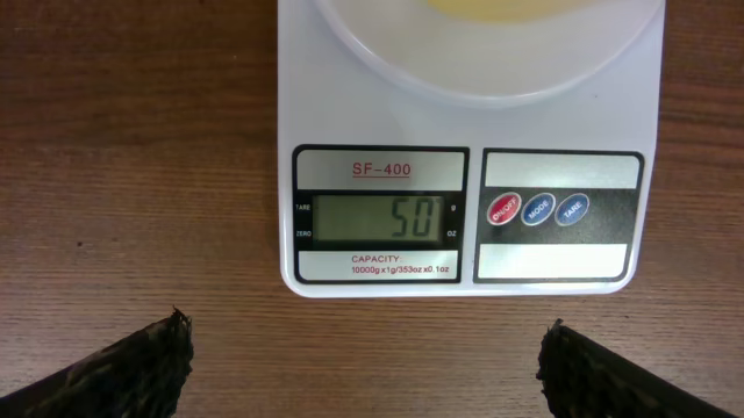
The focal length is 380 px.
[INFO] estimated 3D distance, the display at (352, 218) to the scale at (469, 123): 5.9 centimeters
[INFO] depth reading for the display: 15.1 centimeters
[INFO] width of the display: 1.7 centimeters
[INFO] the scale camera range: 14.6 centimeters
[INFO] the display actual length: 5.1 centimeters
